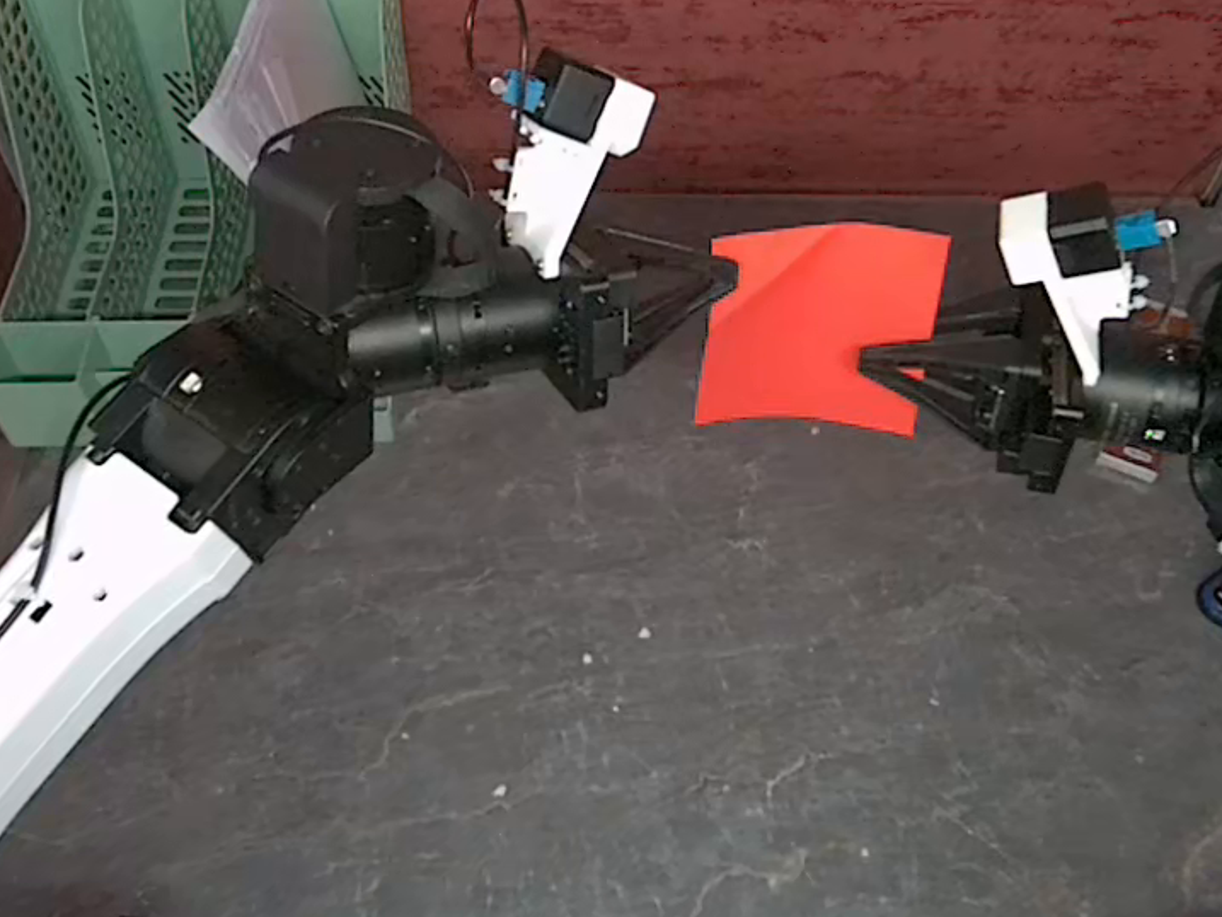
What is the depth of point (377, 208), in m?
0.46
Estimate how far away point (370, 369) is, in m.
0.52
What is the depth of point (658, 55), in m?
1.13
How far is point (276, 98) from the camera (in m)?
0.92
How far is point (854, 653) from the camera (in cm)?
93.8
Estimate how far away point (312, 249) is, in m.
0.45
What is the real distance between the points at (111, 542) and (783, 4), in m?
0.82
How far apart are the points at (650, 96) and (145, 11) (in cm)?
72.0
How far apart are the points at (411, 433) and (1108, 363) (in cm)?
62.4
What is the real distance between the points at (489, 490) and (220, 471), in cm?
58.2
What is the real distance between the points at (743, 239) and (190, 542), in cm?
28.8
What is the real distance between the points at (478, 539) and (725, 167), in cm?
46.6
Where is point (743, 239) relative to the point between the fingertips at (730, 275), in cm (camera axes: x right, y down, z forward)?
0.6, -1.7, -0.8
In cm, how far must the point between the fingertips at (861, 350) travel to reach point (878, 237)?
6.3
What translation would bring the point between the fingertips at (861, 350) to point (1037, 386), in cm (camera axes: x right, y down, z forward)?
8.1, 1.7, -2.4
